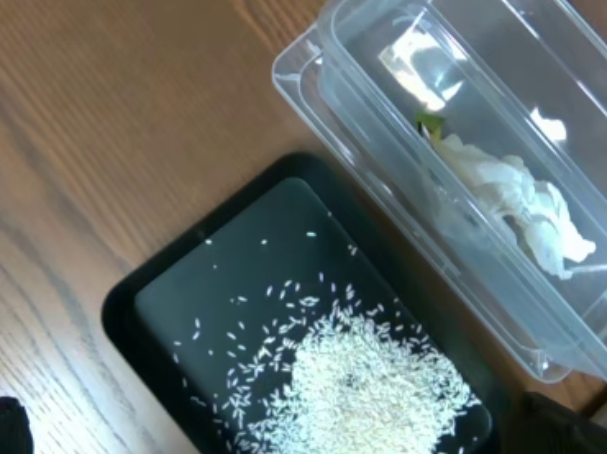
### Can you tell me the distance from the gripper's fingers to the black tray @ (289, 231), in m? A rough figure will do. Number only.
0.31

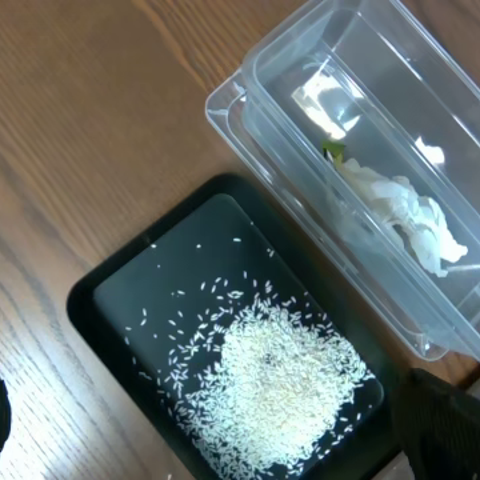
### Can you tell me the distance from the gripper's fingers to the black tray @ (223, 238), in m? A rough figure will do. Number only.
0.31

